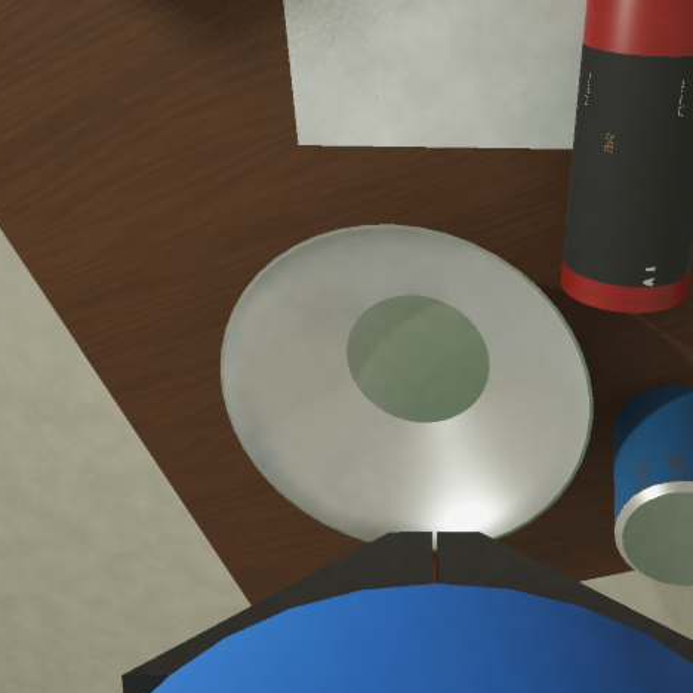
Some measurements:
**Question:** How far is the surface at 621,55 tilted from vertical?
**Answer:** 62°

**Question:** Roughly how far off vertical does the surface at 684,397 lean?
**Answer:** 0°

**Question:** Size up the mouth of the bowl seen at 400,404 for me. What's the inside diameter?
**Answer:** 22.7 cm

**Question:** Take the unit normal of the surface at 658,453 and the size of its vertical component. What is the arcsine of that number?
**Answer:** 0°

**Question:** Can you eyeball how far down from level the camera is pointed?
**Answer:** 58°

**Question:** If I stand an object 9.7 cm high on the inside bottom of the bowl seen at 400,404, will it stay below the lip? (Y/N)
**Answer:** N

